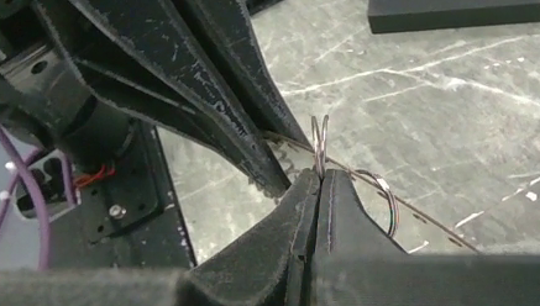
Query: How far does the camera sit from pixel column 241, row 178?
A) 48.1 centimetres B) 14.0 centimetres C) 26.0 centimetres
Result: A
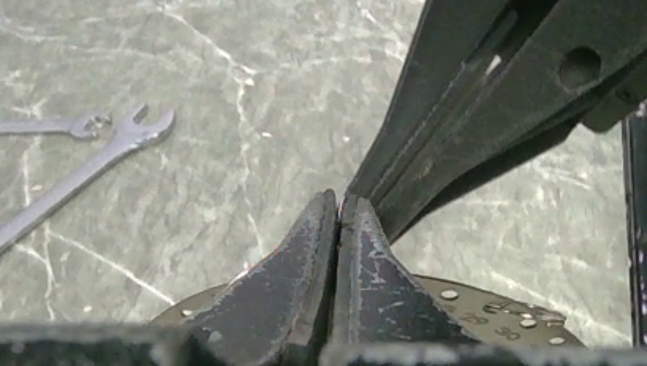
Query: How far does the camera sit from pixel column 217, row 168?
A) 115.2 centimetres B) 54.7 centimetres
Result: B
